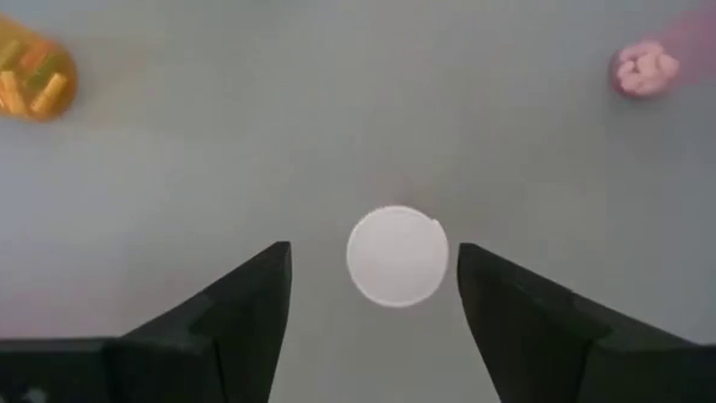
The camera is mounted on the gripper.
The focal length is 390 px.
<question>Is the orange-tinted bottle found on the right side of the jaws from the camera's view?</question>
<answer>no</answer>
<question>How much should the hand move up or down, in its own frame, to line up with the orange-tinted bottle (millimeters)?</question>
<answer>Looks like 50 mm up.</answer>
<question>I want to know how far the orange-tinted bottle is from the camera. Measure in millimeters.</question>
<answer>154 mm or so.</answer>
